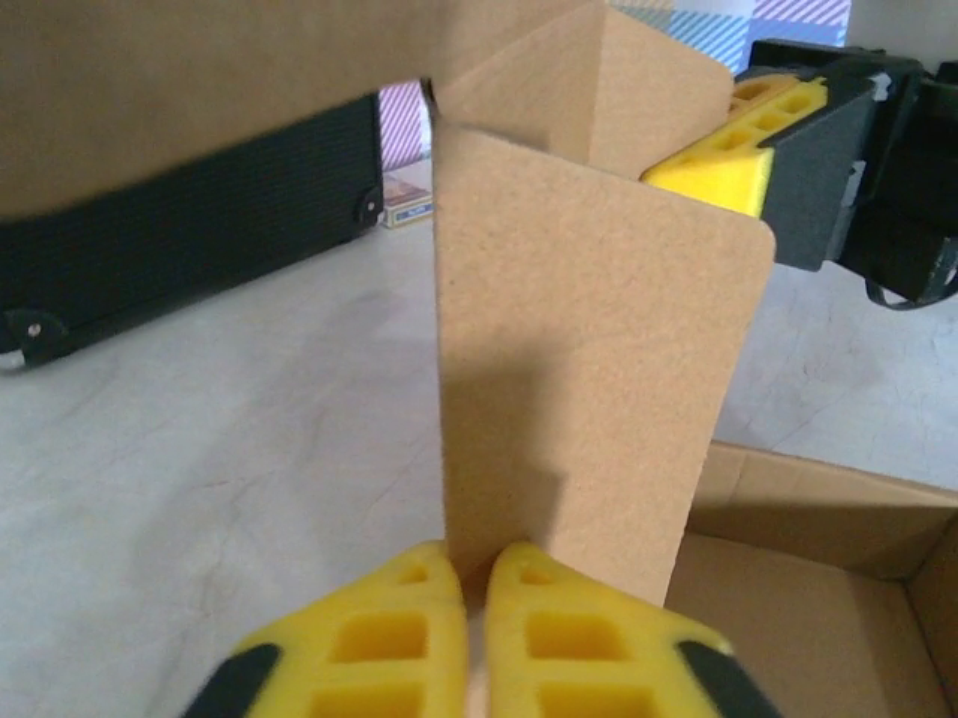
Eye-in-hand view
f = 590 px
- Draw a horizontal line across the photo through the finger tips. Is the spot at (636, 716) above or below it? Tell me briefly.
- The spot at (636, 716) appears below the finger tips in the photo.
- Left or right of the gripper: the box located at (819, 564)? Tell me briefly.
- It's right for the box located at (819, 564).
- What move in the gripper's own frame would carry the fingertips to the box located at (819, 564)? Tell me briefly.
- You'd move 14.3 centimetres right, 10.8 centimetres down and 11.0 centimetres forward.
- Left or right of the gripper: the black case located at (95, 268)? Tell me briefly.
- It's left for the black case located at (95, 268).
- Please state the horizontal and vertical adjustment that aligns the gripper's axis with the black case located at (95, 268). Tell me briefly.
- Move 21.6 centimetres left and 2.7 centimetres down.
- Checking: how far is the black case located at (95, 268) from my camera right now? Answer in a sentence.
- The camera is 33.5 centimetres from the black case located at (95, 268).
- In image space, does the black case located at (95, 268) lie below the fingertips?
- No.
